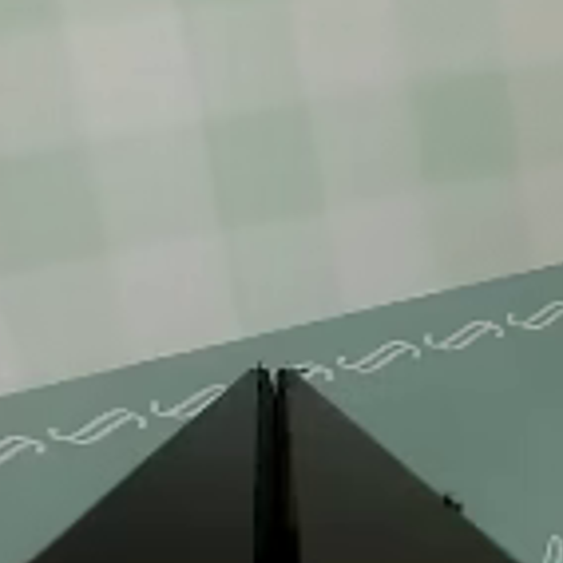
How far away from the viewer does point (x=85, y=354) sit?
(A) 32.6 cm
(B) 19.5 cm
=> A
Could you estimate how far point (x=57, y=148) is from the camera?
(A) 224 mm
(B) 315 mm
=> B
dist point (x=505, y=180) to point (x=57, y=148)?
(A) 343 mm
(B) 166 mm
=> B
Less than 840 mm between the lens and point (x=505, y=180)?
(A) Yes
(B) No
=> A
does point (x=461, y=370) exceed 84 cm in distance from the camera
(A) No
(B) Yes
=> A
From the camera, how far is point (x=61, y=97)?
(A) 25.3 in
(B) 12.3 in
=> B
